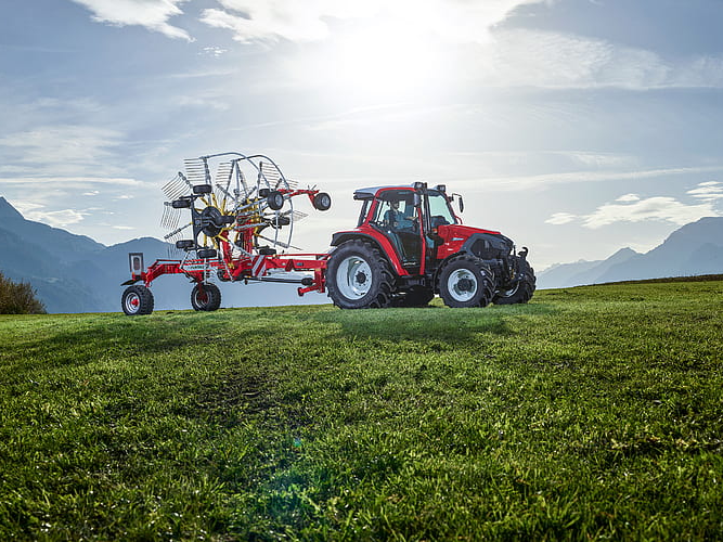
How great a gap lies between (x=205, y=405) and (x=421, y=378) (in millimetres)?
2169

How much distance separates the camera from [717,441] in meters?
3.84

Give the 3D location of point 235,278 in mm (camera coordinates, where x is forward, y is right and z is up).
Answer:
(14483, -3542, -200)

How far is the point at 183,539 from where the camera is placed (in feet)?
9.19

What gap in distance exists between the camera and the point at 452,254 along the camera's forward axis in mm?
12324

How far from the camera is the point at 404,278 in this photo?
42.0 feet

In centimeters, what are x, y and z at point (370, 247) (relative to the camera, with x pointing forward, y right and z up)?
(1265, 20, 56)

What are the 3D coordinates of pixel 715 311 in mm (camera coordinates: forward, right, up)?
(9387, 6160, -709)

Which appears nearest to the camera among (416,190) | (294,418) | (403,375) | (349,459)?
(349,459)

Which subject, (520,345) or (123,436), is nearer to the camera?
(123,436)

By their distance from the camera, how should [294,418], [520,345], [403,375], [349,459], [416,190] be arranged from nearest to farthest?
[349,459], [294,418], [403,375], [520,345], [416,190]

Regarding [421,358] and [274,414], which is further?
[421,358]

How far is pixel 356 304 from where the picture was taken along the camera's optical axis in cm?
1277

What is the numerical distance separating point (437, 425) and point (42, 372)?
4863mm

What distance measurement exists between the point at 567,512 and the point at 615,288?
17.1 metres

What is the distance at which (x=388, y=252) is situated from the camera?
12445 millimetres

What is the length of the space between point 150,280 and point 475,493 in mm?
13684

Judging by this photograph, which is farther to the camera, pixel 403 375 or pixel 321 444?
pixel 403 375

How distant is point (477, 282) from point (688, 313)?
154 inches

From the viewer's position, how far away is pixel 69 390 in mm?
5369

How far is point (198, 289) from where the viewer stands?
1585 cm

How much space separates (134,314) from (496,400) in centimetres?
1203

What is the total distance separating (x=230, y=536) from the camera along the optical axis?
284 cm
